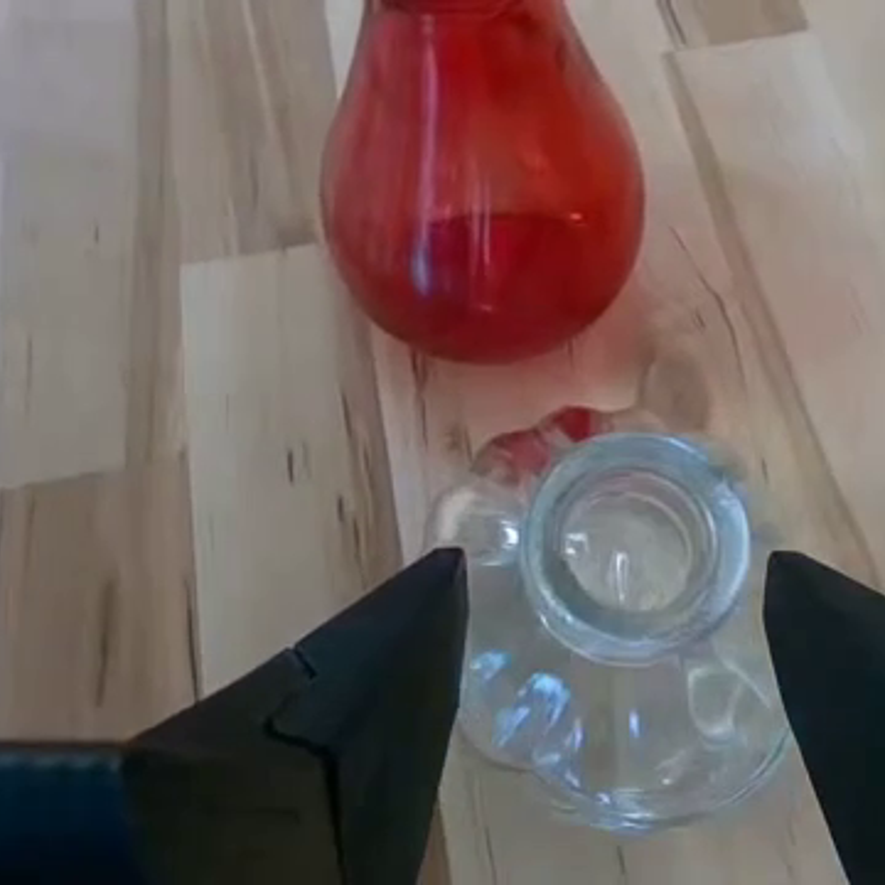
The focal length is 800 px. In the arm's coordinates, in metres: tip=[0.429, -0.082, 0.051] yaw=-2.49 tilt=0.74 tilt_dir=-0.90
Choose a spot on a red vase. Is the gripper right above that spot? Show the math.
Red vase: at (480, 180)
Going straight down, the gripper lands at: (619, 622)
Gap right in the image ≈ -0.023 m
Gap up in the image ≈ 0.069 m
Image right, in the arm's axes = (cos(yaw), sin(yaw)) = (cos(-2.49), sin(-2.49)) = (-0.795, -0.606)
Image up, in the arm's axes = (-sin(yaw), cos(yaw)) = (0.606, -0.795)
Move = gap right * image right + gap up * image up = -0.023 * (-0.795, -0.606) + 0.069 * (0.606, -0.795) = (0.060, -0.041) m
Target = tip + move = (0.429, -0.082) + (0.060, -0.041) = (0.489, -0.123) m
Distance to move = sqrt(0.060^2 + (-0.041)^2) = 0.073 m
Lined up (within 0.02 m)? 0.073 >= 0.02, so no
